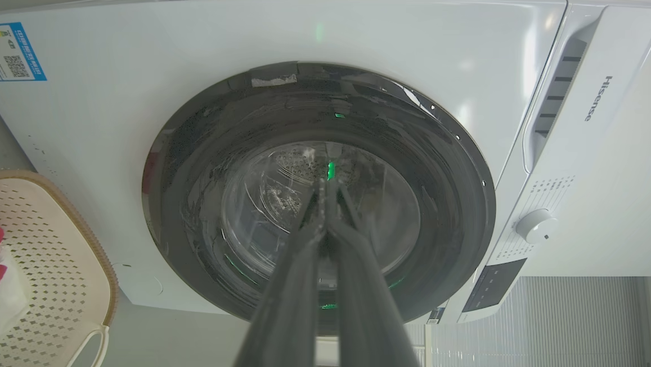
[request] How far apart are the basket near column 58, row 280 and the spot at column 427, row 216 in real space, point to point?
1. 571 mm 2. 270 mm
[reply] 1.
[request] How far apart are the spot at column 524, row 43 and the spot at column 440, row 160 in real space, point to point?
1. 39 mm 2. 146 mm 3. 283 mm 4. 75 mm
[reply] 2.
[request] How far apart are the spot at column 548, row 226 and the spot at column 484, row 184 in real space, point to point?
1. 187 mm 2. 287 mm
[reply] 1.
